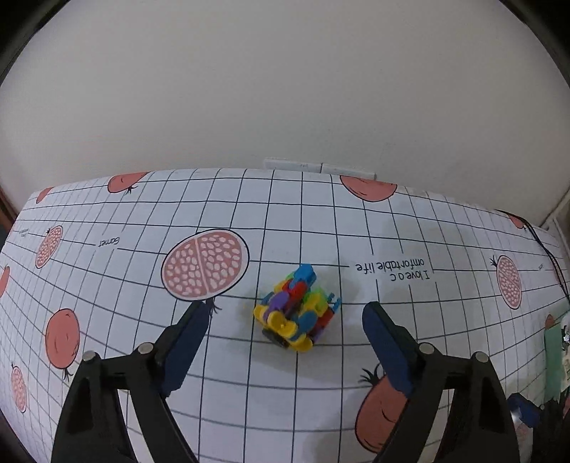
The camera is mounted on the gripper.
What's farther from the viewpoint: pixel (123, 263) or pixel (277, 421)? pixel (123, 263)
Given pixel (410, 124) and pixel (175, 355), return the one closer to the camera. pixel (175, 355)
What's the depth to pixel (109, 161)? 0.275 m
